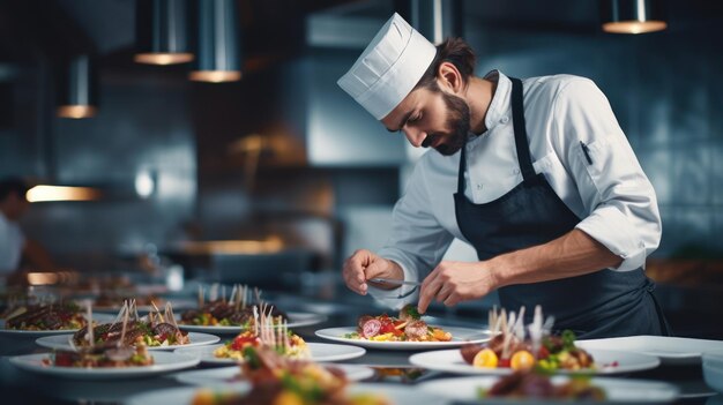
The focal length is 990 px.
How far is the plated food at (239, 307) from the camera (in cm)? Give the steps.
Edges: (180, 315), (286, 315)
Actual size: about 32.1 cm
Apparent size = 286 - 180 = 106 px
Distance from the camera = focal length * actual size / apparent size = 990 * 32.1 / 106 = 299.8 cm
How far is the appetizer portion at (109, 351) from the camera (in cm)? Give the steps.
Edges: (43, 361), (154, 361)
Actual size: about 22.3 cm
Apparent size = 154 - 43 = 111 px
Distance from the camera = focal length * actual size / apparent size = 990 * 22.3 / 111 = 198.9 cm
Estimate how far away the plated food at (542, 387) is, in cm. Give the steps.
Edges: (482, 390), (605, 396)
Actual size: about 18.7 cm
Apparent size = sqrt((605 - 482)^2 + (396 - 390)^2) = 123 px
Distance from the camera = focal length * actual size / apparent size = 990 * 18.7 / 123 = 150.5 cm
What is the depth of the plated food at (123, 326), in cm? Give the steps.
Edges: (72, 338), (188, 337)
Actual size: about 28.8 cm
Apparent size = sqrt((188 - 72)^2 + (338 - 337)^2) = 116 px
Distance from the camera = focal length * actual size / apparent size = 990 * 28.8 / 116 = 245.8 cm
